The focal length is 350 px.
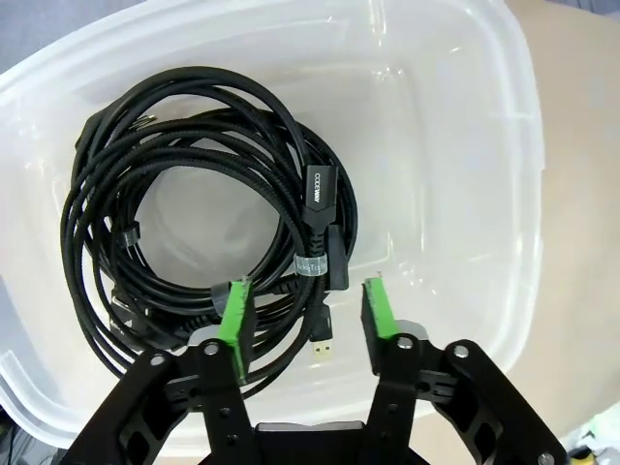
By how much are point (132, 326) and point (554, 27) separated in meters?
0.41

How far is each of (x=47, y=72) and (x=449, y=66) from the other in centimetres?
19.2

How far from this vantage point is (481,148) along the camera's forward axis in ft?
0.51

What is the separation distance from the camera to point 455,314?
0.713ft

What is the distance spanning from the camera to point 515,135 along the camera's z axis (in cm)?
13.3

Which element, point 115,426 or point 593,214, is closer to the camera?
point 115,426

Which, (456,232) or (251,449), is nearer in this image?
(251,449)

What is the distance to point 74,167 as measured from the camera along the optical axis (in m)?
0.17

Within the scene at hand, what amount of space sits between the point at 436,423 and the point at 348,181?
0.30 m

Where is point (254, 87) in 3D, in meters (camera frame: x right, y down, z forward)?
(-0.028, -0.078, 0.169)

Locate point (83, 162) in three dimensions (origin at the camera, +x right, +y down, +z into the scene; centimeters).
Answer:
(-12.7, -4.3, 16.7)

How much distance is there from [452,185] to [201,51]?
15.8 centimetres

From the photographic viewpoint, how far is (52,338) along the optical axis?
8.39 inches

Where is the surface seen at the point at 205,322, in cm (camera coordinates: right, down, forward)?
(-6.8, 5.5, 22.0)

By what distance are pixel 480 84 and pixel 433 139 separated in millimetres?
63

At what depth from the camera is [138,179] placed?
199 mm

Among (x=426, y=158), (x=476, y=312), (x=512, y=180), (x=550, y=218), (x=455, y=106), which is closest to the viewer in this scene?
(x=512, y=180)

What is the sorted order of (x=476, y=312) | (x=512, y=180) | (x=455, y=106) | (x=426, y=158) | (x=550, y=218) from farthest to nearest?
1. (x=550, y=218)
2. (x=426, y=158)
3. (x=476, y=312)
4. (x=455, y=106)
5. (x=512, y=180)

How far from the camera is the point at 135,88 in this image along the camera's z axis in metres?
0.15

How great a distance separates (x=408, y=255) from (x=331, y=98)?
0.416 feet

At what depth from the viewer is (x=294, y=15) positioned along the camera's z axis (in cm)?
13.3

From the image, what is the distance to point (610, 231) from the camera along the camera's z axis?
11.04 inches

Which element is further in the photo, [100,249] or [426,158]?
[426,158]
